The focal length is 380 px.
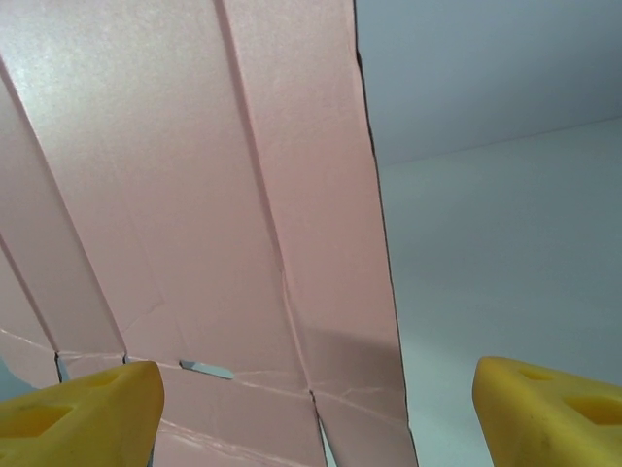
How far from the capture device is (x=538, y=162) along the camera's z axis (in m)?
0.489

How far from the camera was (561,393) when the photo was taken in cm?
7.1

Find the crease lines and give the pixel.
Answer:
[262,195]

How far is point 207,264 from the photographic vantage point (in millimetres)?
126

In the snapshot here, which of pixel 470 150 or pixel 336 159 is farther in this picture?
pixel 470 150

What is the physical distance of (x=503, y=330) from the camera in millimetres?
353

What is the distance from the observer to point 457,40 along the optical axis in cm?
51.0

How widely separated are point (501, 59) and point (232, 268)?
0.514 metres

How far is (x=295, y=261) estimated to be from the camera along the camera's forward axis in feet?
0.352

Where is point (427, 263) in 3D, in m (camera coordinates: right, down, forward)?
(0.151, 0.040, 0.502)

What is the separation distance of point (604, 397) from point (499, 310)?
0.331 metres

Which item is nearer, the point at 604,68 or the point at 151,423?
the point at 151,423

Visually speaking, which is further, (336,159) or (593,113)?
(593,113)

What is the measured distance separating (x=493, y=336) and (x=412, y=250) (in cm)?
20.4

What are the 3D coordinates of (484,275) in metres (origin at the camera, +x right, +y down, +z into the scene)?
(0.189, 0.047, 0.417)

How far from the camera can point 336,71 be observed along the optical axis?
8.0 centimetres

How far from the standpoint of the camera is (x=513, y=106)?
524 mm
